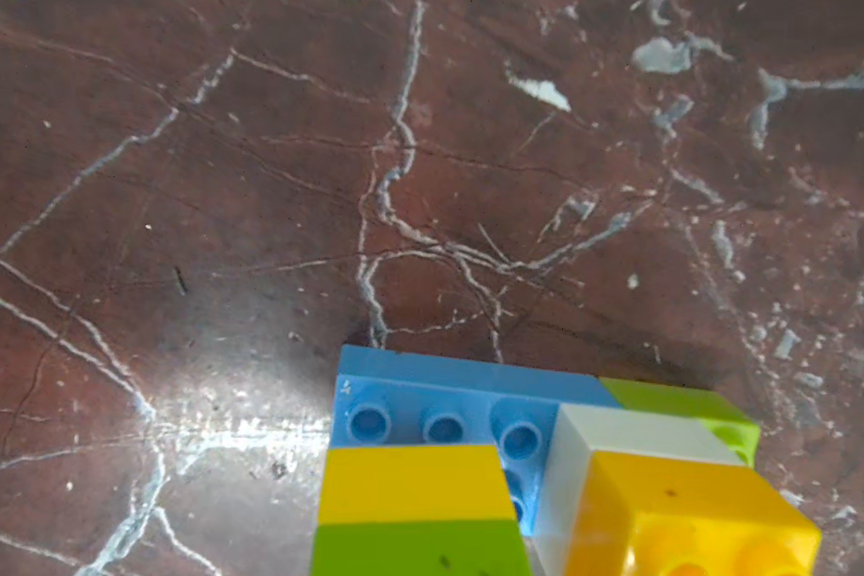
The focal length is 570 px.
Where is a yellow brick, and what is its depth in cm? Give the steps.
Pixel: (382, 484)
Opposite edges: (322, 486), (505, 481)
Span in the image = √((505 - 322)² + (486 - 481)²) = 183 px
Real span ≈ 3.1 cm
Distance from the camera = focal length · real span / span in the image = 570 · 3.1 / 183 = 9.7 cm
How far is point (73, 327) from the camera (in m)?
0.133
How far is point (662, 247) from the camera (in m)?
0.138
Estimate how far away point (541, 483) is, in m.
0.126
